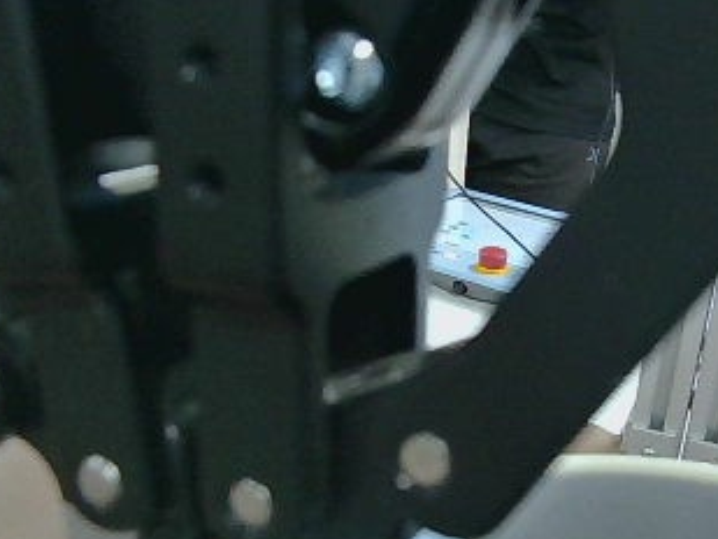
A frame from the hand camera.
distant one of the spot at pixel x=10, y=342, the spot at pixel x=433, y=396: The spot at pixel x=10, y=342.
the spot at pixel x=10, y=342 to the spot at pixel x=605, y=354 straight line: 66 millimeters.
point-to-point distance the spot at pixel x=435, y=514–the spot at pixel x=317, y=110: 39 millimeters.
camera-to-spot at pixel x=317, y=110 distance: 95 millimeters.
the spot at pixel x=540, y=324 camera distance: 90 millimeters.
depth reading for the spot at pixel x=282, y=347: 100 millimeters.
